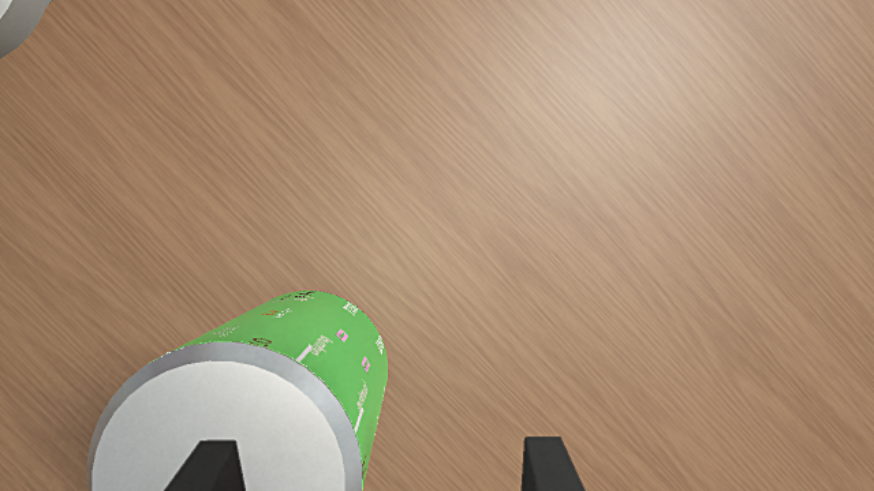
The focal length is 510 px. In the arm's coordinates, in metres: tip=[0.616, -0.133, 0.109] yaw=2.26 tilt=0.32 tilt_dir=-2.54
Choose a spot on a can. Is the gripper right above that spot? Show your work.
Can: at (254, 396)
Going straight down, the gripper lands at: (408, 319)
Offset right in the picture ≈ -0.037 m
Offset up in the picture ≈ 0.002 m
Picture right, in the arm's axes = (cos(yaw), sin(yaw)) = (cos(2.26), sin(2.26)) = (-0.636, 0.772)
Picture up, in the arm's axes = (-sin(yaw), cos(yaw)) = (-0.772, -0.636)
Move = offset right * picture right + offset up * picture up = -0.037 * (-0.636, 0.772) + 0.002 * (-0.772, -0.636) = (0.022, -0.030) m
Target = tip + move = (0.616, -0.133) + (0.022, -0.030) = (0.638, -0.163) m
Length of the move = sqrt(0.022^2 + (-0.030)^2) = 0.037 m
Lined up (within 0.02 m)? 0.037 >= 0.02, so no
